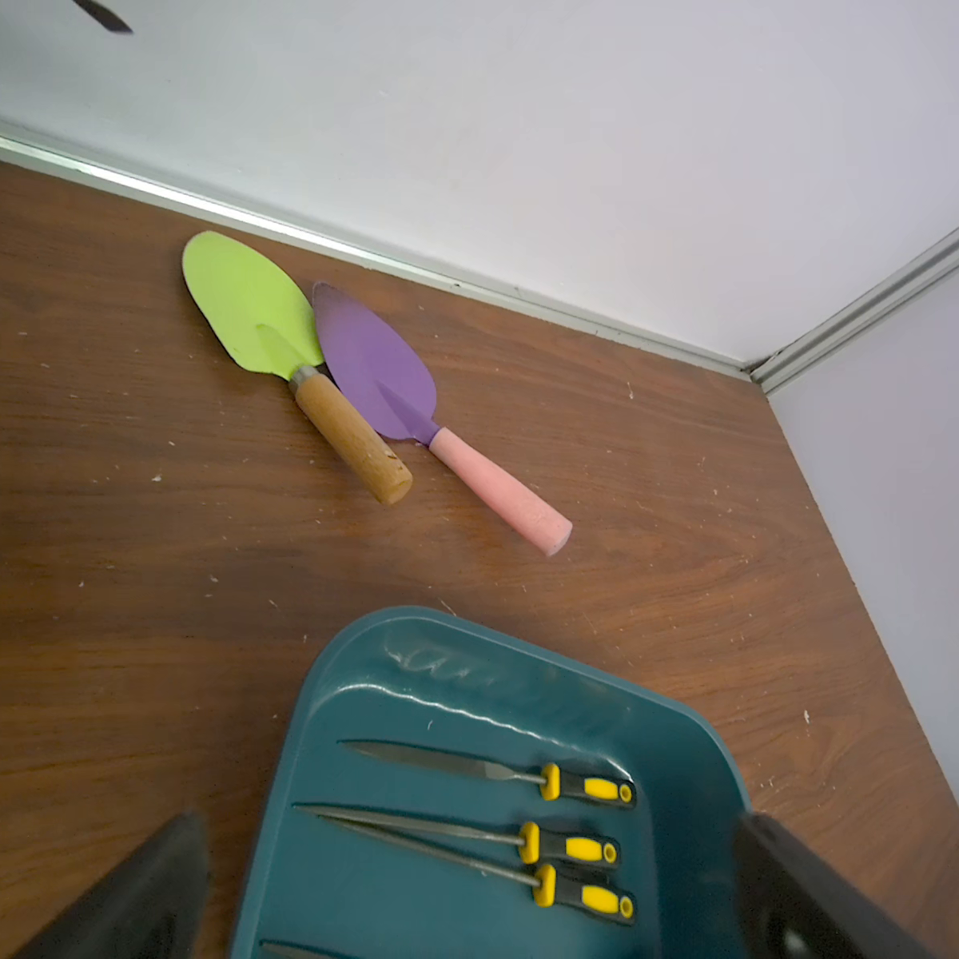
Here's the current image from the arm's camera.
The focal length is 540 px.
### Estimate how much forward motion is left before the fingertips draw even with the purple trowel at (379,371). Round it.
Approximately 29 cm.

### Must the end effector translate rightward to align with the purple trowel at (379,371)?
No.

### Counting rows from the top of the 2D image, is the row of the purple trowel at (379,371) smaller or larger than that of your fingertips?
Smaller.

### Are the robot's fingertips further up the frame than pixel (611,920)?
Yes.

